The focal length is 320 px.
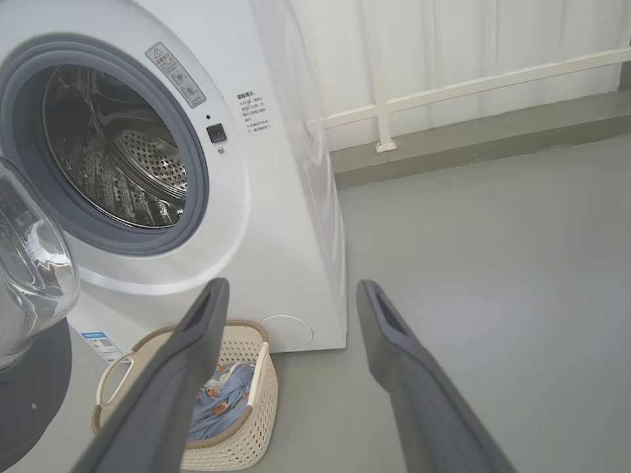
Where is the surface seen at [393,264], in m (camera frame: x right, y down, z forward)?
(0.197, 0.073, 0.867)

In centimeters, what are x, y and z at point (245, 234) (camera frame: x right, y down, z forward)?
(-11.1, -0.4, 50.0)

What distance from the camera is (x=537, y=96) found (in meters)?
1.318

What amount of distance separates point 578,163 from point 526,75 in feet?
1.159

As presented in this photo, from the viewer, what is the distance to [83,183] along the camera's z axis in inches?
27.12

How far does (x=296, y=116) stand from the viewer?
474 millimetres

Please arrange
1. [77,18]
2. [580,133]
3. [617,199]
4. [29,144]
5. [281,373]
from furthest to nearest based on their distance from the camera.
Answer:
[580,133] → [617,199] → [281,373] → [29,144] → [77,18]

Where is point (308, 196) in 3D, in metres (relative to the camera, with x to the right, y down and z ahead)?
(-0.012, -0.057, 0.475)

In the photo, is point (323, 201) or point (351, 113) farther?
point (351, 113)

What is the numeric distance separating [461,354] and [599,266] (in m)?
0.368

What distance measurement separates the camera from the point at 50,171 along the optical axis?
0.535 m

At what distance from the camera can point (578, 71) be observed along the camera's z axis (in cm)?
117.2

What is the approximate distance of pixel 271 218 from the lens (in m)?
0.482

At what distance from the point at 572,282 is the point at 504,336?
203mm

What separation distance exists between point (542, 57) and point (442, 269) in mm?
895

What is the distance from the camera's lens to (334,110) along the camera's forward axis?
133.3 centimetres

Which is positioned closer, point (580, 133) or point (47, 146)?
point (47, 146)

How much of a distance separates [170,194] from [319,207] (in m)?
0.524

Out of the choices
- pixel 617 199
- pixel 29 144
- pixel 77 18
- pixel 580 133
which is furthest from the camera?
pixel 580 133

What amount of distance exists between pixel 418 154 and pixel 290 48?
84.4cm

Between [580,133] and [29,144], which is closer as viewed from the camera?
[29,144]

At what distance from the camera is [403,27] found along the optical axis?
1.198 meters

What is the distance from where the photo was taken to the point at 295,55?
0.520m
